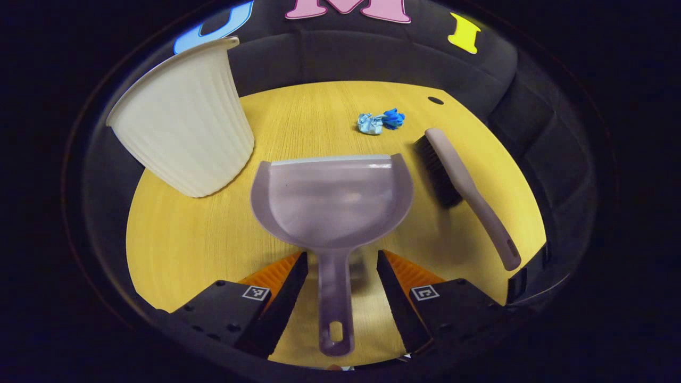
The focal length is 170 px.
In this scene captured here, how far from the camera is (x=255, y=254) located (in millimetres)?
191

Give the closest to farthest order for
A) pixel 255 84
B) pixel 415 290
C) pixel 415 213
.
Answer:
pixel 415 290 < pixel 415 213 < pixel 255 84

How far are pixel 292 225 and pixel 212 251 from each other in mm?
143

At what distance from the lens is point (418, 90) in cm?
47.2

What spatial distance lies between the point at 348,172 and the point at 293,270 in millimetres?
154

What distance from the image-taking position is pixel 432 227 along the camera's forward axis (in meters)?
0.213

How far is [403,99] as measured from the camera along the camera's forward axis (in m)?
0.411

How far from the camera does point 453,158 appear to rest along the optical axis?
20.2 centimetres

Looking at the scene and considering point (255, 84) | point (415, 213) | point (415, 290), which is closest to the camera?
point (415, 290)

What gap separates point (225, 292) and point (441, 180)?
297 mm

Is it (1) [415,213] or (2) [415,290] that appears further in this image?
(1) [415,213]

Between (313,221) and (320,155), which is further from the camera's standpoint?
(320,155)

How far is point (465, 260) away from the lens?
0.185 metres

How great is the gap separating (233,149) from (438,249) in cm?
34.2

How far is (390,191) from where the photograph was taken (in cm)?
21.1

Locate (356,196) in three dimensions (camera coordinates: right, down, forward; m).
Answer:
(0.021, 0.002, 0.217)

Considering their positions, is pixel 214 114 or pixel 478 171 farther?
pixel 478 171

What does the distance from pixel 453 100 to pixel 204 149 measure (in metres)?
0.798

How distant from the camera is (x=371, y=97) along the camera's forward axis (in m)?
0.405

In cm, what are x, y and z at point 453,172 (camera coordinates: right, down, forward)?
(15.3, -3.4, 19.3)

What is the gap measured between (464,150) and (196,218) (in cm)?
56.7

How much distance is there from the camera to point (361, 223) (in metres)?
0.200

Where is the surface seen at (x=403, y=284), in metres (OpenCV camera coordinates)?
(0.041, 0.065, 0.090)
